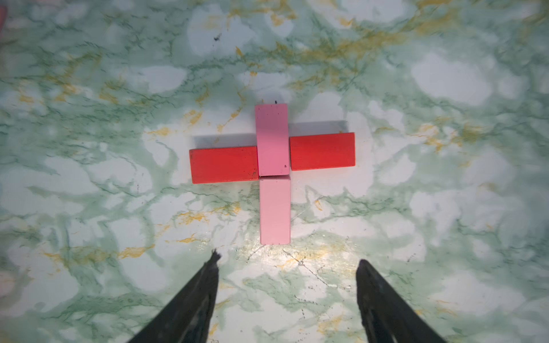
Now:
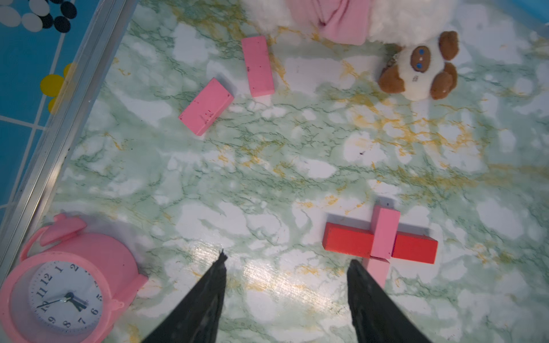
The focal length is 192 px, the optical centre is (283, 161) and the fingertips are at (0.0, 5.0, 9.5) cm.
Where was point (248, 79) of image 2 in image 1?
out of view
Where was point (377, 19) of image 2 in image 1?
out of view
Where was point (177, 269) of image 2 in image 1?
[25, 255]
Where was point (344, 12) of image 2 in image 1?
out of view
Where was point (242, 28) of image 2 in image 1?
out of view
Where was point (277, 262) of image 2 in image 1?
[148, 217]
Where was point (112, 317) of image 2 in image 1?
out of view
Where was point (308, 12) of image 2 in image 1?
out of view
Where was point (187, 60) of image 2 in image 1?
out of view
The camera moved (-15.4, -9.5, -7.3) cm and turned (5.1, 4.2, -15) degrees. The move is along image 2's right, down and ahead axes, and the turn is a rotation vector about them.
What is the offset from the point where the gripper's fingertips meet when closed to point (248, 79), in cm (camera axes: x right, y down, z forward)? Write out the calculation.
Same point in image 1: out of view, so can't triangulate
Depth ≈ 22.6 cm
Right of the camera ≈ -4.1 cm
Down from the camera ≈ -9.1 cm
Offset = (right, down, depth) - fingertips = (-4.1, -9.1, 22.6) - (0.0, 5.0, 9.5) = (-4.1, -14.1, 13.1) cm
Is that point where the fingertips would close? no
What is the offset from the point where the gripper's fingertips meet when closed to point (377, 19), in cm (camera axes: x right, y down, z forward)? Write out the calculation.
Same point in image 1: out of view, so can't triangulate
Depth ≈ 17.3 cm
Right of the camera ≈ 8.4 cm
Down from the camera ≈ -12.0 cm
Offset = (right, down, depth) - fingertips = (8.4, -12.0, 17.3) - (0.0, 5.0, 9.5) = (8.4, -17.0, 7.8) cm
Is that point where the fingertips would close? no
